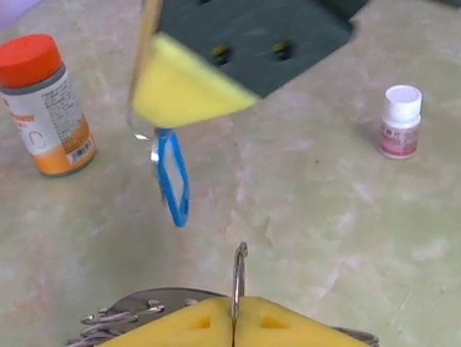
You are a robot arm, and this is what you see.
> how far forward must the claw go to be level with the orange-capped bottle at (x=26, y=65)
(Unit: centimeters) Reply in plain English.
To be level with the orange-capped bottle at (x=26, y=65), the gripper must still advance 26.5 centimeters.
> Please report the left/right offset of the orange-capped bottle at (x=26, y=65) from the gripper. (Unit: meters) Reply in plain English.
Measured sideways from the fingers, the position of the orange-capped bottle at (x=26, y=65) is 0.153 meters to the left.
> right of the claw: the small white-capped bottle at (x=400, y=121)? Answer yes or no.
yes
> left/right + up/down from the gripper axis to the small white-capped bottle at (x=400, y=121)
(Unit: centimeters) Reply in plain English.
The alignment correction needed for the small white-capped bottle at (x=400, y=121) in the gripper frame is 12.0 centimeters to the right and 9.0 centimeters down.
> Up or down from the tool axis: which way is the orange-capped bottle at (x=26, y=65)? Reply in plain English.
For pointing at the orange-capped bottle at (x=26, y=65), the required vertical shift in gripper coordinates is down.
